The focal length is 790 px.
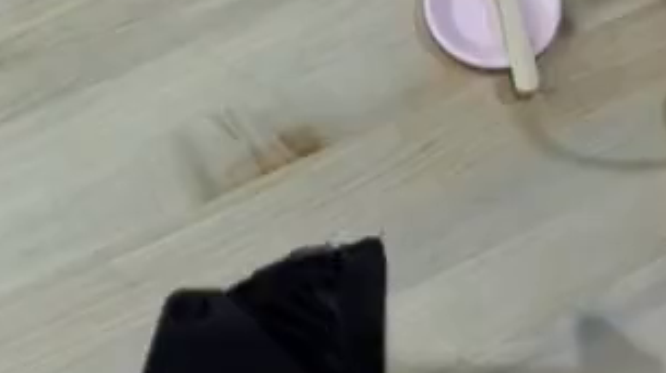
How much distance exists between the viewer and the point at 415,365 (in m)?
0.415

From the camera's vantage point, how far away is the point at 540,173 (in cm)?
44.1

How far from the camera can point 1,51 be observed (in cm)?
47.4

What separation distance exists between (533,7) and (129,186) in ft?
0.828

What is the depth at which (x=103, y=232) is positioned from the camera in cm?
44.2

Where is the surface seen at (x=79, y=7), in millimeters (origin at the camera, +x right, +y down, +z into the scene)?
(-147, -104, 480)

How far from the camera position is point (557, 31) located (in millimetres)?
464

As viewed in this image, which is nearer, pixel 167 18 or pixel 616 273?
pixel 616 273

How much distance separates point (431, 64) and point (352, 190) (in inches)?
3.50

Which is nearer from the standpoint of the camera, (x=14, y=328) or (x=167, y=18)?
(x=14, y=328)

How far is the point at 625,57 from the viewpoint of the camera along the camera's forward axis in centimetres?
45.8

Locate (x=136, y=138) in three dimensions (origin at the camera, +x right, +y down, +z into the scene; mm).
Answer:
(-109, -27, 456)

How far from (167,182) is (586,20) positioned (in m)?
0.261

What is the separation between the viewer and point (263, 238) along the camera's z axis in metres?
0.437

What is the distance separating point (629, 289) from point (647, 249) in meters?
0.025

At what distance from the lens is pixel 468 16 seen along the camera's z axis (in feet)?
1.524

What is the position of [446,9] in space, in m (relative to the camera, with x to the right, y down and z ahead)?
(0.067, -0.103, 0.464)

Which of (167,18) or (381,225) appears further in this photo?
(167,18)

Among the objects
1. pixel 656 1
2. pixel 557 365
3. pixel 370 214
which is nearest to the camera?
pixel 557 365

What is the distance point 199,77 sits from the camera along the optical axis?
465 millimetres

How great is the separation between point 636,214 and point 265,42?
9.19 inches

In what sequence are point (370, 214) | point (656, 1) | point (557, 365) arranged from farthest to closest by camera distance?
point (656, 1) > point (370, 214) > point (557, 365)

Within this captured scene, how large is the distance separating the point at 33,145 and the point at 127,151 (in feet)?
0.172
